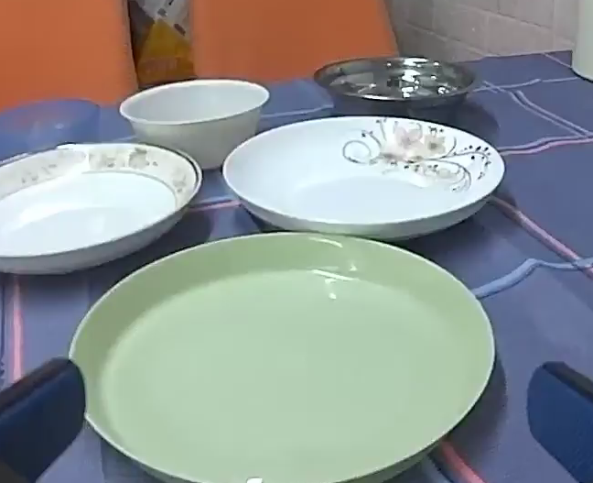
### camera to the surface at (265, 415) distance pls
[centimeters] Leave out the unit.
26.9

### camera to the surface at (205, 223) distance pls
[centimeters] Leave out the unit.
42.8

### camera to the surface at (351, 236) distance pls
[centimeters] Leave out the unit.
36.0

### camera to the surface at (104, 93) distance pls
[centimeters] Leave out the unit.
102.1

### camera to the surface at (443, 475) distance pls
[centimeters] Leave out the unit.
23.4

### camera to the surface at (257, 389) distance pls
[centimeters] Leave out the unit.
28.4

